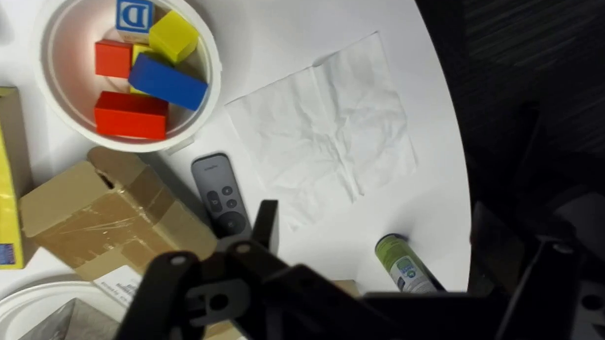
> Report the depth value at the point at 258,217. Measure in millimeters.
roughly 138 mm
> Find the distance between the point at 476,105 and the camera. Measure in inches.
roughly 52.7 in
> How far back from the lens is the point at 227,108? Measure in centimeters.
roughly 42.3 cm
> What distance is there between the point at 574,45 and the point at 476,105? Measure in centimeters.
roughly 41.1 cm
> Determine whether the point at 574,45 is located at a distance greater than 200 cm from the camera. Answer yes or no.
no
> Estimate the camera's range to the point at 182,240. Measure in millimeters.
roughly 398 mm
